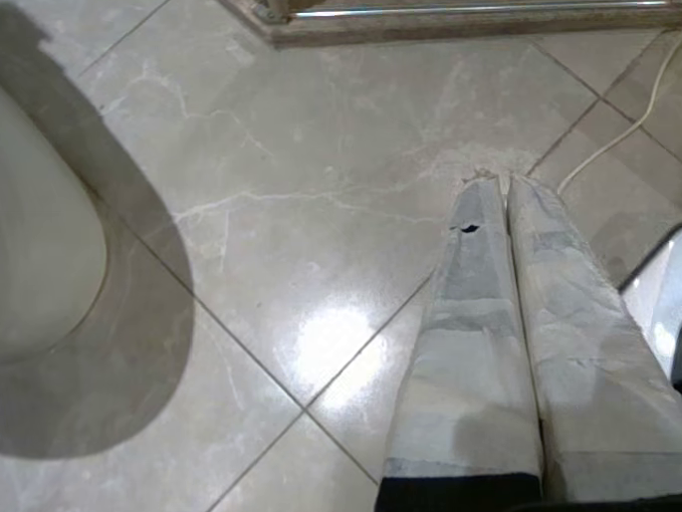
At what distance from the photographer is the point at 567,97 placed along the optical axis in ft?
2.915

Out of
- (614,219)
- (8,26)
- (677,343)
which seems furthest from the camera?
(8,26)

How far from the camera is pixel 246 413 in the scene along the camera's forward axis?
0.864 meters

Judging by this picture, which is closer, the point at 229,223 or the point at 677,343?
the point at 677,343

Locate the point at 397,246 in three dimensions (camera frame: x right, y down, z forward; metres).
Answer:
(0.078, -0.013, 0.880)

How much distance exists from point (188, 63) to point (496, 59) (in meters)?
0.455

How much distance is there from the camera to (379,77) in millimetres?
944

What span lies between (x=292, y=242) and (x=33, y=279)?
0.300 metres

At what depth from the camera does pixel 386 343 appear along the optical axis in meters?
0.853

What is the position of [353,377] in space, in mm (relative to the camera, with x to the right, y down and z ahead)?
(19, 154, 850)

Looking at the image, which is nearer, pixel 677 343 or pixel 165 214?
pixel 677 343

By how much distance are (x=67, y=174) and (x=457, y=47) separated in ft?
1.856

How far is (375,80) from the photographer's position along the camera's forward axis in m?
0.945

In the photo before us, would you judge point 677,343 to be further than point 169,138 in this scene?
No

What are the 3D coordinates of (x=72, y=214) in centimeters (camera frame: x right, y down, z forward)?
(-33.1, -5.3, 88.0)

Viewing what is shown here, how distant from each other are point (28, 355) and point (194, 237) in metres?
0.252

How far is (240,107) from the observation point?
971 mm

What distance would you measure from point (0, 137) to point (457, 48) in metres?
0.596

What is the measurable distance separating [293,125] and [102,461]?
50.3 centimetres

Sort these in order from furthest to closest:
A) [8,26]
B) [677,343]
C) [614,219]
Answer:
[8,26] → [614,219] → [677,343]

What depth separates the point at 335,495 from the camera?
2.693 feet

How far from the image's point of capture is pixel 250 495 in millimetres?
840

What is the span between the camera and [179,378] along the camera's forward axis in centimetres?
89.2
